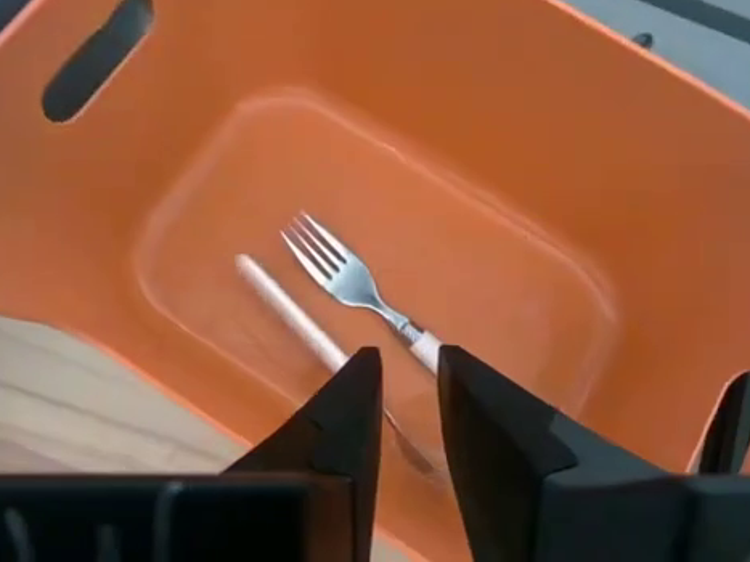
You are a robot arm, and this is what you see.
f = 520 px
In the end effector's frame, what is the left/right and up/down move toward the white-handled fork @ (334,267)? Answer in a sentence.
The sideways and vertical offset from the gripper's axis to the white-handled fork @ (334,267) is 26 mm left and 36 mm down.

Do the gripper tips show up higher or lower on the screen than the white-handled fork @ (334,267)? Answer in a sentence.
The gripper tips are lower in the shot.

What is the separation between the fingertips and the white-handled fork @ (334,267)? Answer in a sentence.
The Euclidean distance from the gripper fingertips to the white-handled fork @ (334,267) is 163 mm.

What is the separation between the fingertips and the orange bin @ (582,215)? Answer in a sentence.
The Euclidean distance from the gripper fingertips to the orange bin @ (582,215) is 182 mm.

